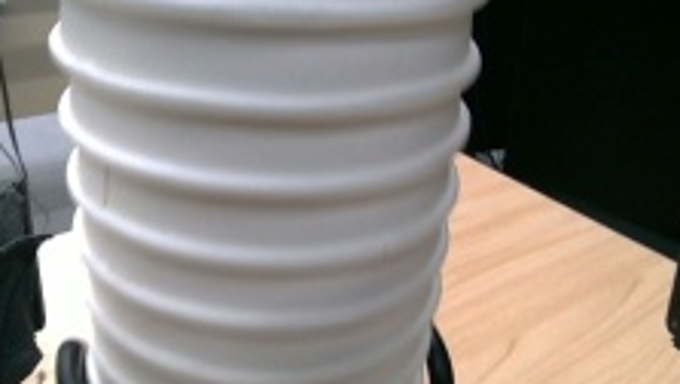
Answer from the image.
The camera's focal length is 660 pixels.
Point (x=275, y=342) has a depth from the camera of 0.126 metres.
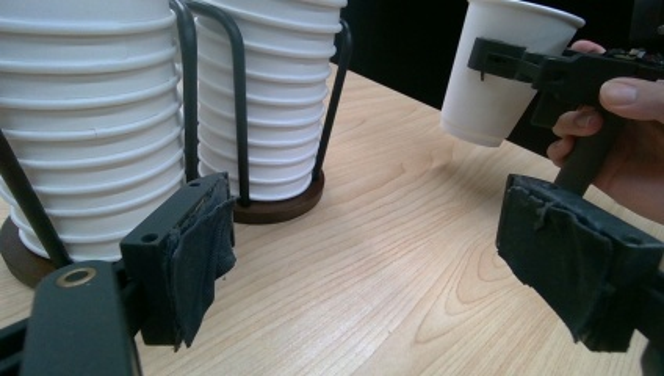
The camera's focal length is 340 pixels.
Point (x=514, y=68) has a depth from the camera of 0.237 metres.
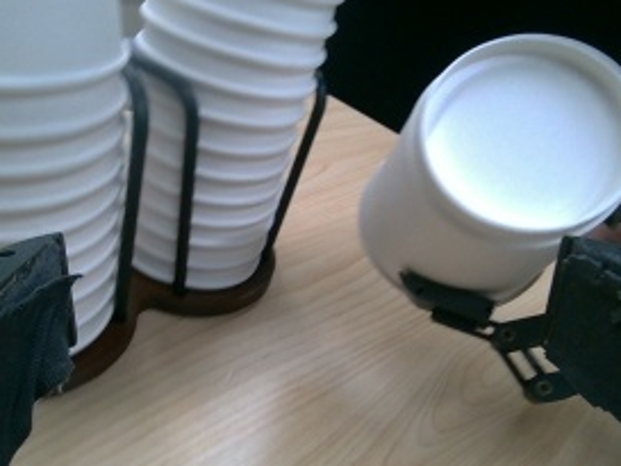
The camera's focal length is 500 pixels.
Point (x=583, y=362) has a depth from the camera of 0.087 metres.
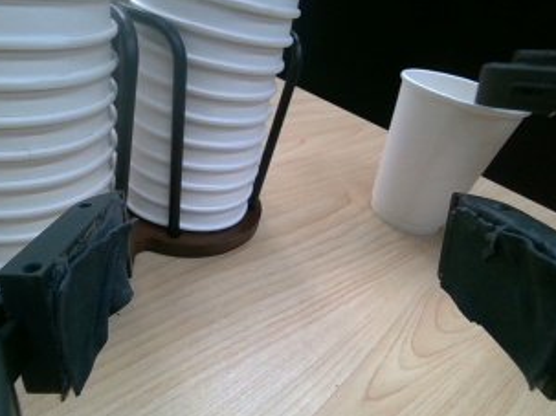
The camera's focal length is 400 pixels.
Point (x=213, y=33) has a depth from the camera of 0.180 metres.
